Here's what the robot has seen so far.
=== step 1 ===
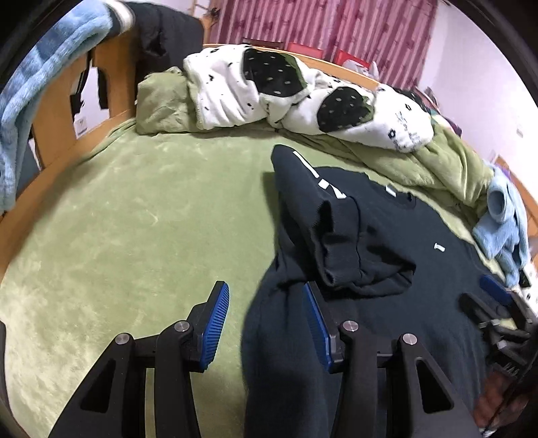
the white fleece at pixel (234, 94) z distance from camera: 0.401 m.
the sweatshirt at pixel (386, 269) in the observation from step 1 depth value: 0.234 m.
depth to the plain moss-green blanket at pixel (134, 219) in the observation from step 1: 0.257 m.
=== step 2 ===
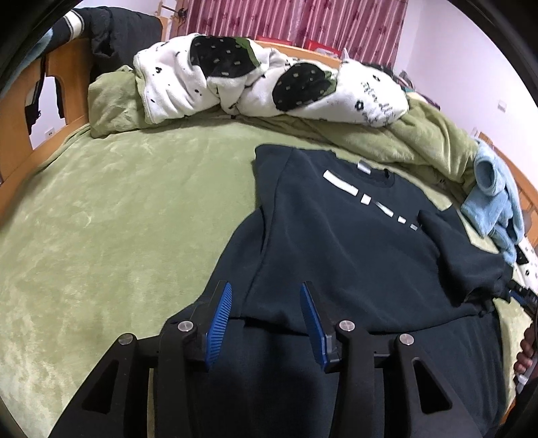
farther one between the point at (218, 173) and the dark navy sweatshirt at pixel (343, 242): The point at (218, 173).
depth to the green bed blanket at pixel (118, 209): 0.217 m.
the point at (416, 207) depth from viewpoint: 0.346 m.
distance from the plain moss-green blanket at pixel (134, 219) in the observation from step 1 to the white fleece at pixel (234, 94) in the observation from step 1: 0.358 m.
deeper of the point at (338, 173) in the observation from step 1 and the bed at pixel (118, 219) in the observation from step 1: The point at (338, 173) in the observation from step 1.
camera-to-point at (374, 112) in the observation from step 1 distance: 0.393 m.
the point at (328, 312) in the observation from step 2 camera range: 0.084 m.
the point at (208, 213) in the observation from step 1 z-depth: 0.290 m.
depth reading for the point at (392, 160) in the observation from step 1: 0.472 m.
